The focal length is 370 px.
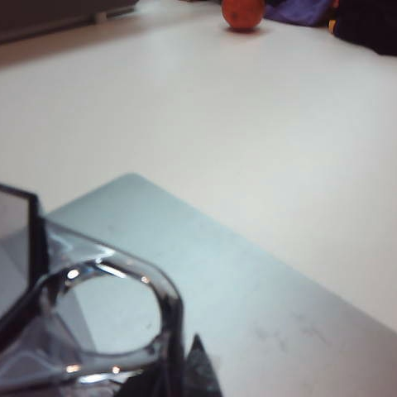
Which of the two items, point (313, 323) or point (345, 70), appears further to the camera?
point (345, 70)

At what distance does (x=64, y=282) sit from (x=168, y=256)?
59 millimetres

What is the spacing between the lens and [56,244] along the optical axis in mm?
230

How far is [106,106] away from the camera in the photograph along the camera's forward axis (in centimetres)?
44.1

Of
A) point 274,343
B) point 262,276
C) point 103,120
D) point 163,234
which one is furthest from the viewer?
point 103,120

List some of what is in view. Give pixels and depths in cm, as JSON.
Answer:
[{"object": "orange ball", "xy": [242, 13], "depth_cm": 65.9}]

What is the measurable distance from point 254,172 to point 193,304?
0.166m

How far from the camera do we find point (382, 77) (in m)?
0.520

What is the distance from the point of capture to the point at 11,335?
0.184 metres

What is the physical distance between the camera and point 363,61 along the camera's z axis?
57.5cm

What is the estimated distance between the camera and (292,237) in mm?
268

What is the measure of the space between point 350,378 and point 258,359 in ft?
0.136

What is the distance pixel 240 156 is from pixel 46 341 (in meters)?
0.233

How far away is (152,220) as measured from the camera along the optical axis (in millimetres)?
252

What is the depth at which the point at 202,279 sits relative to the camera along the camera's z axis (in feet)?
0.697

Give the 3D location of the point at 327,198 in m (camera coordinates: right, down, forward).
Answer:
(0.106, 0.000, 0.304)

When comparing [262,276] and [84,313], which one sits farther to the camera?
[262,276]

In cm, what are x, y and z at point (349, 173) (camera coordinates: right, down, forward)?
(13.6, -2.3, 33.3)
